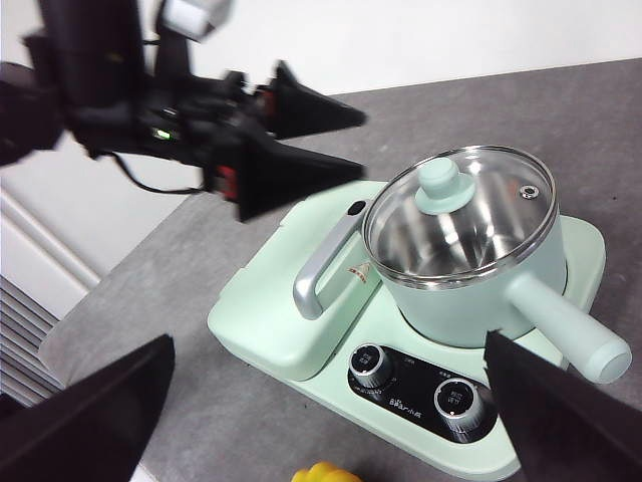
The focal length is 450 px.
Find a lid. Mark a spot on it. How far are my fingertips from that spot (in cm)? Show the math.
Where the fingertips would meet: pixel (332, 348), depth ≈ 12.3 cm
Lid: pixel (468, 211), depth ≈ 36.1 cm
Ahead = object depth - fingertip depth = 36.1 - 12.3 = 23.8 cm
Right of the fingertips ≈ 11.0 cm
Down from the fingertips ≈ -5.2 cm
Straight-line distance = √(ahead² + right² + down²) = √(23.8² + 11.0² + (-5.2)²) = 26.7 cm
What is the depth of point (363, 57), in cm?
91.5
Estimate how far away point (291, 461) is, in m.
0.439
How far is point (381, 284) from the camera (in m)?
0.470
